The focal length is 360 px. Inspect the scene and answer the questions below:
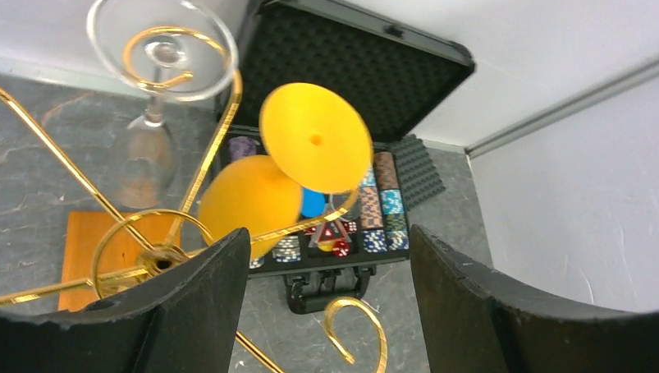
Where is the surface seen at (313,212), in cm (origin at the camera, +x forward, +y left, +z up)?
(52.8, 2.4, -3.8)

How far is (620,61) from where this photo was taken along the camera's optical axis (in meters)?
0.596

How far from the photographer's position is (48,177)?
1.395 ft

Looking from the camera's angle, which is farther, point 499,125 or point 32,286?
point 499,125

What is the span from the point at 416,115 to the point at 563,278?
45.8cm

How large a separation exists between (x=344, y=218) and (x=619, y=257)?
1.697 ft

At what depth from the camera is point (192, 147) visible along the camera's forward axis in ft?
1.727

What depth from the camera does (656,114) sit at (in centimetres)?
60.1

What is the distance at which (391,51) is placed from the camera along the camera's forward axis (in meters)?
0.471

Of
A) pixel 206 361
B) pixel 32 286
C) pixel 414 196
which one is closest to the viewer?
pixel 206 361

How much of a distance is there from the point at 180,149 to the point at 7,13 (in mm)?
229

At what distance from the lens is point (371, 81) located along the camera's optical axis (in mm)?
521

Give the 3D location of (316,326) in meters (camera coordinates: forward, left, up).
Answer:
(0.537, 0.020, -0.213)

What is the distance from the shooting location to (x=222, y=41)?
7.97 inches

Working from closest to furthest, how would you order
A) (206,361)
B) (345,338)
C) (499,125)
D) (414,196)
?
(206,361)
(345,338)
(414,196)
(499,125)

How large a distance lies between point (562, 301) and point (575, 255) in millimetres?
766

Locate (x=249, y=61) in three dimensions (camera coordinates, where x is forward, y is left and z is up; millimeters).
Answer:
(418, 93, 147)

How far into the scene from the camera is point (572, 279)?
69.0cm

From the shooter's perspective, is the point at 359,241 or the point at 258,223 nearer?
the point at 258,223

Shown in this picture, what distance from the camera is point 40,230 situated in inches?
15.99

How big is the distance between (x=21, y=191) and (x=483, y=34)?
62.6 cm

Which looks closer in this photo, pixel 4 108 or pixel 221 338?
pixel 221 338
